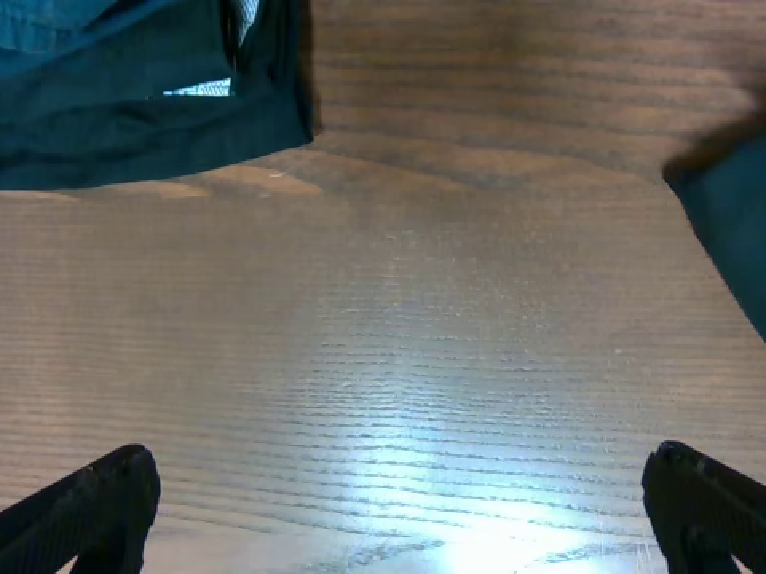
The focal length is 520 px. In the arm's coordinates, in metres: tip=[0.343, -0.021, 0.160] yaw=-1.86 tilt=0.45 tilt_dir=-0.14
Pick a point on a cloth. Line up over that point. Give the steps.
Cloth: at (88, 120)
Going straight down, the gripper lands at: (425, 350)
Error right in the picture ≈ -0.168 m
Error up in the picture ≈ 0.114 m
Picture right, in the arm's axes = (cos(yaw), sin(yaw)) = (cos(-1.86), sin(-1.86)) = (-0.285, -0.958)
Picture up, in the arm's axes = (-sin(yaw), cos(yaw)) = (0.958, -0.285)
Move = error right * picture right + error up * picture up = -0.168 * (-0.285, -0.958) + 0.114 * (0.958, -0.285) = (0.157, 0.128) m
Target = tip + move = (0.343, -0.021) + (0.157, 0.128) = (0.500, 0.107) m
Length of the move = sqrt(0.157^2 + 0.128^2) = 0.203 m
Lined up to begin with (within 0.02 m)? 0.203 >= 0.02, so no
